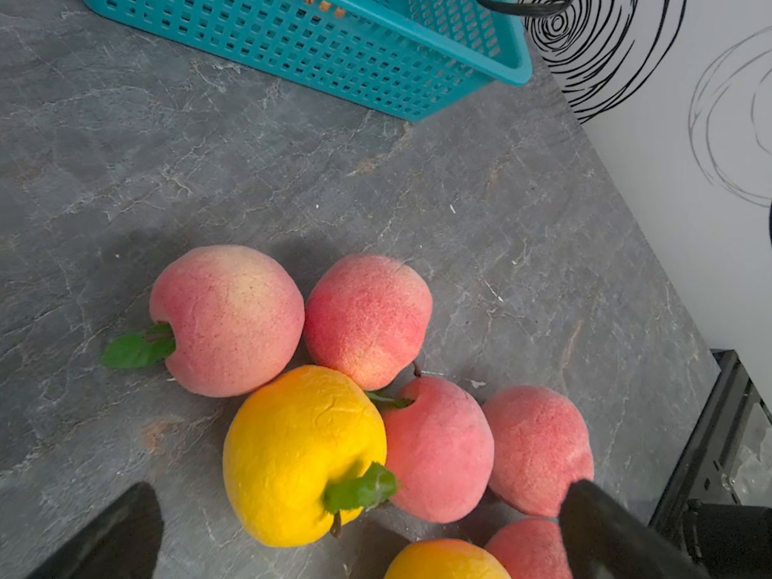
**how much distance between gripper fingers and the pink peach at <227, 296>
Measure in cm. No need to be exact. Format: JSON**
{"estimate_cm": 12}

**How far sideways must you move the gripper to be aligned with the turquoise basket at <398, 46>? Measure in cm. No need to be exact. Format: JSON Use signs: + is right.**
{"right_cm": 3}

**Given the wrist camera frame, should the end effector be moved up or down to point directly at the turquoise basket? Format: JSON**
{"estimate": "up"}

